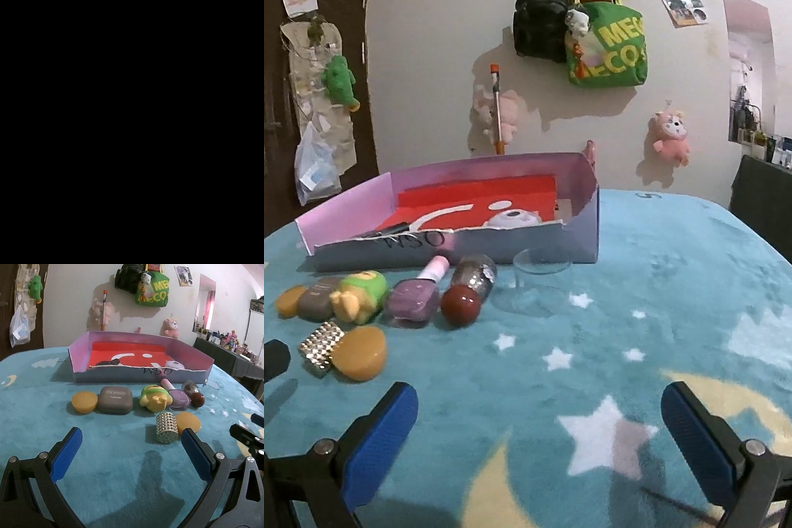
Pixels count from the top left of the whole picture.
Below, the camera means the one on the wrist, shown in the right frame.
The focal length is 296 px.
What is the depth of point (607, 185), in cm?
126.6
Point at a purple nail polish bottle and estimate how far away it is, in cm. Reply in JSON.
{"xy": [415, 299], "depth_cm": 18.4}
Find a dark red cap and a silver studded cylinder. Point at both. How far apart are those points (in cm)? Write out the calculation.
Dark red cap: pixel (464, 299), depth ≈ 17.8 cm
Silver studded cylinder: pixel (320, 346), depth ≈ 14.4 cm
Gap in the image plane ≈ 9.4 cm
Depth gap = 17.8 - 14.4 = 3.4 cm
Total distance = √(gap in the image plane² + depth gap²) = √(9.4² + 3.4²) = 10.0 cm
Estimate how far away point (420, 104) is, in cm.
108.3
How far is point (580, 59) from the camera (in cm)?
82.0
